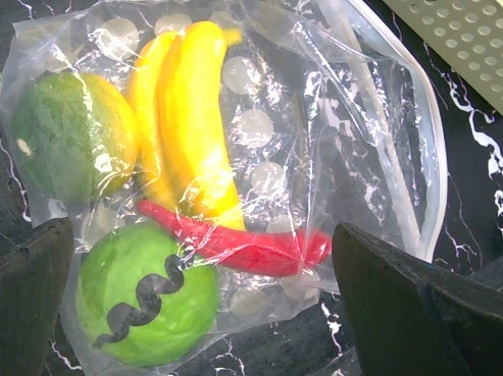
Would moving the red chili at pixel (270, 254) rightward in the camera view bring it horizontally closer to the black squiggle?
no
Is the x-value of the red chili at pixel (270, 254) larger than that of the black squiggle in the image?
yes
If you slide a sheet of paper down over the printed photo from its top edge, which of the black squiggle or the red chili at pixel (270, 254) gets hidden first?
the red chili
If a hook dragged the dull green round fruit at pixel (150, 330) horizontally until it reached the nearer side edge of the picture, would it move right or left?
left
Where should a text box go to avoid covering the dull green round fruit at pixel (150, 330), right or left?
right
